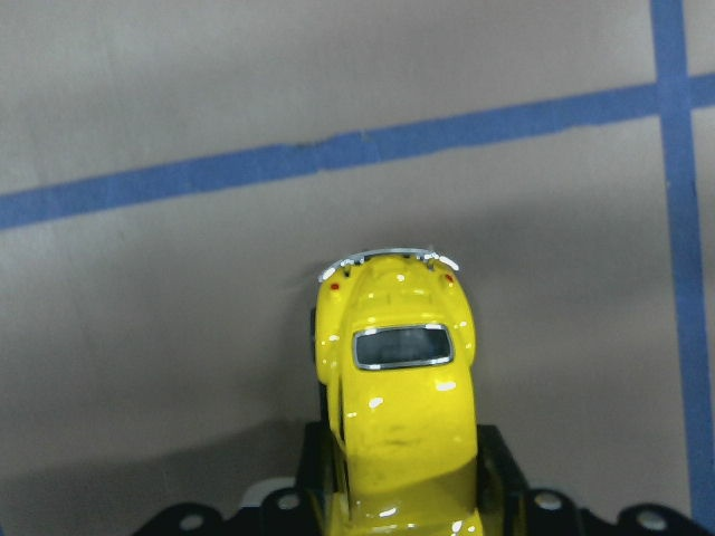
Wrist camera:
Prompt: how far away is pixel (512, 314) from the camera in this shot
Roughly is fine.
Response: 7in

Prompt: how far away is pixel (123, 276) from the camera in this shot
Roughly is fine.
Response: 6in

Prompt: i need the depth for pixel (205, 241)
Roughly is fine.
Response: 6in

